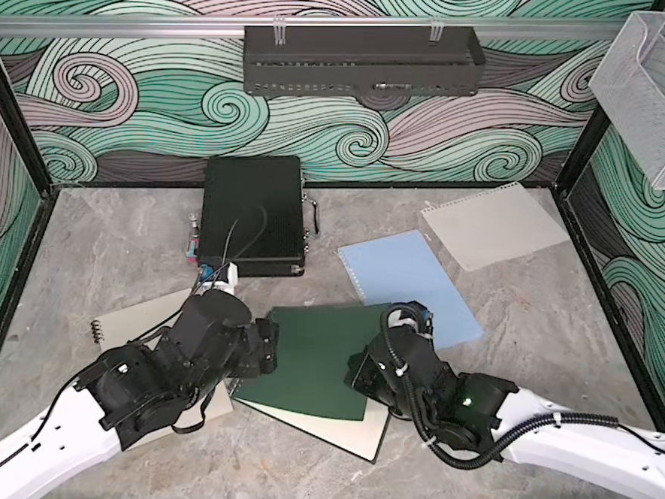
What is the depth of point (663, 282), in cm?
97.0
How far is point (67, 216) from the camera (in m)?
1.186
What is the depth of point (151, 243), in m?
1.139
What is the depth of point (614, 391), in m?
0.932
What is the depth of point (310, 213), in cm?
119.2
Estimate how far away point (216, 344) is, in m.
0.544
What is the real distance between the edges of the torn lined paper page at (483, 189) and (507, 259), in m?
0.188
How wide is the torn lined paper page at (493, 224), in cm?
25.4
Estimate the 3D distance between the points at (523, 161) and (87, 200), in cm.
98.8
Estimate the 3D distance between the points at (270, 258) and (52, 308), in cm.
42.5
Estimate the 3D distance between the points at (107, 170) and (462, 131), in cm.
79.9
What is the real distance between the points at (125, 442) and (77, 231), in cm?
74.0
